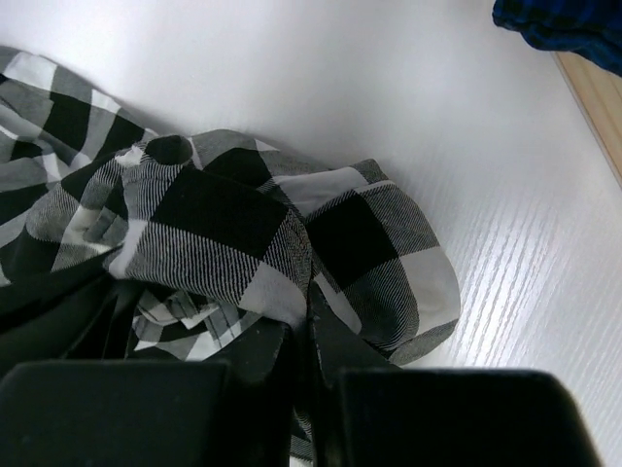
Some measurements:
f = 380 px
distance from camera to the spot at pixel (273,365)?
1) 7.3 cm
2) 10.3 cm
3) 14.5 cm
1
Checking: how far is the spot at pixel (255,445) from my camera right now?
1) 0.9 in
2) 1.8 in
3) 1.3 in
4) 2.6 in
2
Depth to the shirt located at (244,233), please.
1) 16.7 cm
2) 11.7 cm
2
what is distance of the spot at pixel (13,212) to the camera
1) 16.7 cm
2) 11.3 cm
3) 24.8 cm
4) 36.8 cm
3
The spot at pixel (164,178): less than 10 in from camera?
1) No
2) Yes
2
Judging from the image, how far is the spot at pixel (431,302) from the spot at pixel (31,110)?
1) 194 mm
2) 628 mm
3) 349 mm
3
